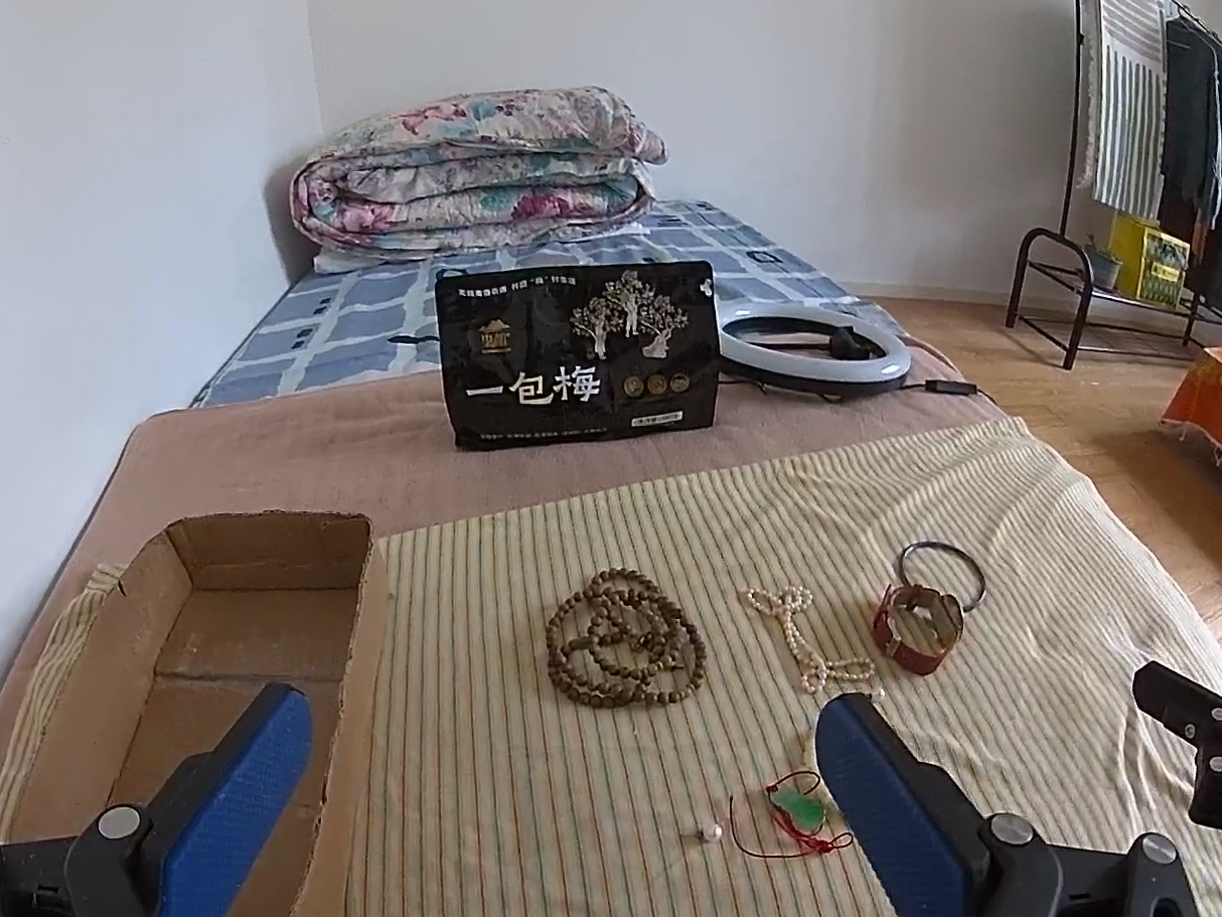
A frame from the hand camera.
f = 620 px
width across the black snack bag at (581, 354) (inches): 6
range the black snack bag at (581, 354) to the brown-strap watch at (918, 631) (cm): 34
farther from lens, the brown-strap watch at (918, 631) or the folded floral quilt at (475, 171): folded floral quilt
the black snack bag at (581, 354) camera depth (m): 0.51
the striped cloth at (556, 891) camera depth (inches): 10
